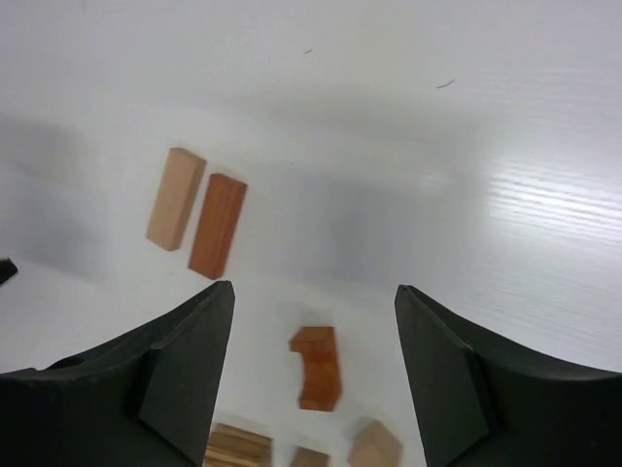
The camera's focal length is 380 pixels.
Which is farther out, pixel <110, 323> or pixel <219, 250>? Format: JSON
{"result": "pixel <110, 323>"}

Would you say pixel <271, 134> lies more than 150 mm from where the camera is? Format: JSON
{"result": true}

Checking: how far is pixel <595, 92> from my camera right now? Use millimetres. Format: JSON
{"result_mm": 232}

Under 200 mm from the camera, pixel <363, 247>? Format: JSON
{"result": false}

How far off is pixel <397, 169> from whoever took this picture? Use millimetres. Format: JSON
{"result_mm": 280}

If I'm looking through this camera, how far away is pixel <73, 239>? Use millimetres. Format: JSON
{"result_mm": 405}

